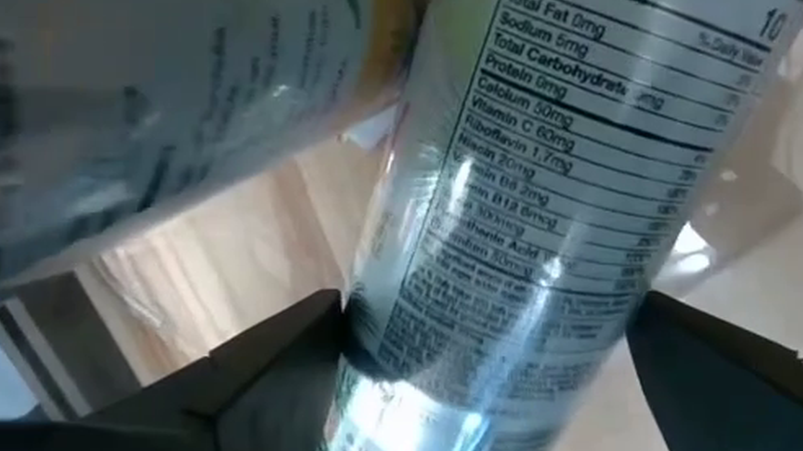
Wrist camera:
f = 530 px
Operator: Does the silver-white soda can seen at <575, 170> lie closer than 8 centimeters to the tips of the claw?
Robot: Yes
